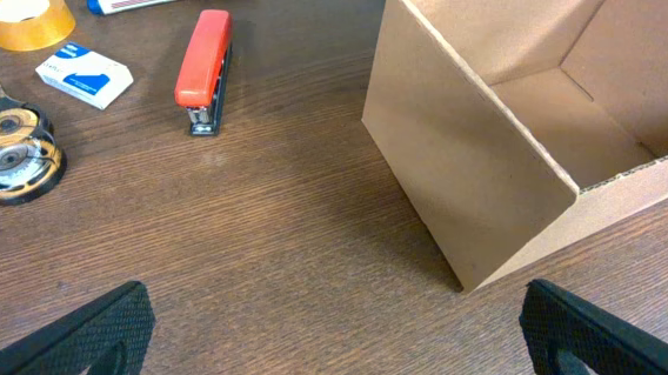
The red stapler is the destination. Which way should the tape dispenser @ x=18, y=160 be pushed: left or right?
right

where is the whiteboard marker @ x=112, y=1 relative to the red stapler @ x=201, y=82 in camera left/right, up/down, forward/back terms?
left by 10.1 cm; up by 8.3 cm; forward by 8.0 cm

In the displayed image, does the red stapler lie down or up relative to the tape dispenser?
up

